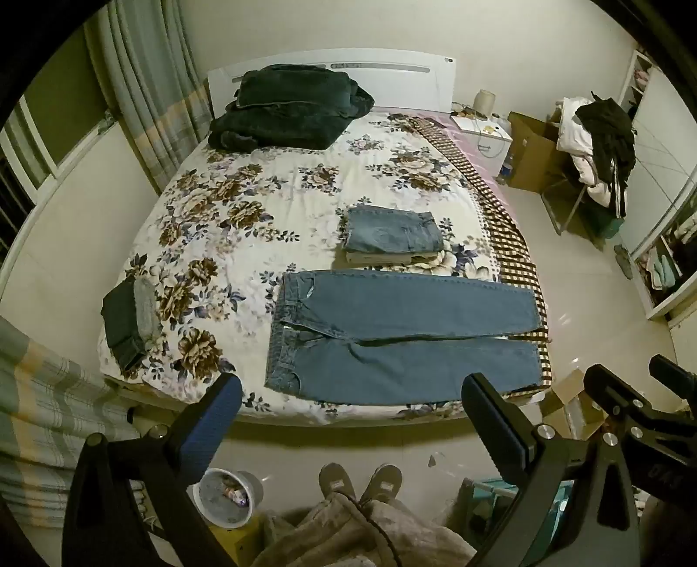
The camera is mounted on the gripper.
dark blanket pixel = x=287, y=109
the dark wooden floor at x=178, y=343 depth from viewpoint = Not in view
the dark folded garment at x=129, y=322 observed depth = 67 centimetres
